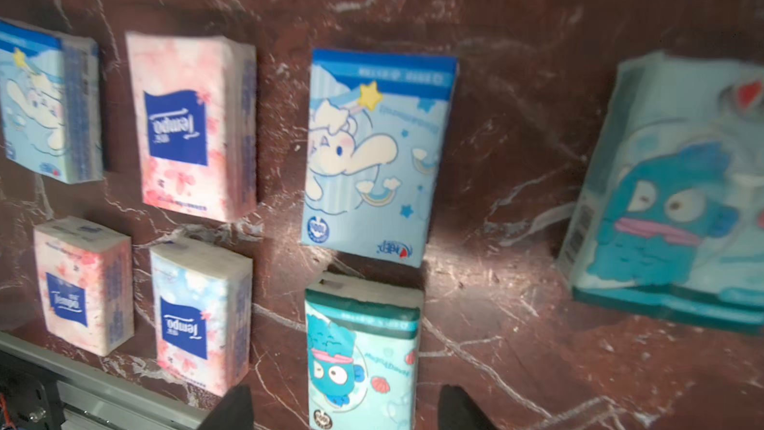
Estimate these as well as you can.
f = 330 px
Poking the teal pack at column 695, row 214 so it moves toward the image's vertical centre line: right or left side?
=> Right.
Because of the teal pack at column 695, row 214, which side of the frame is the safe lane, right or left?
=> Left.
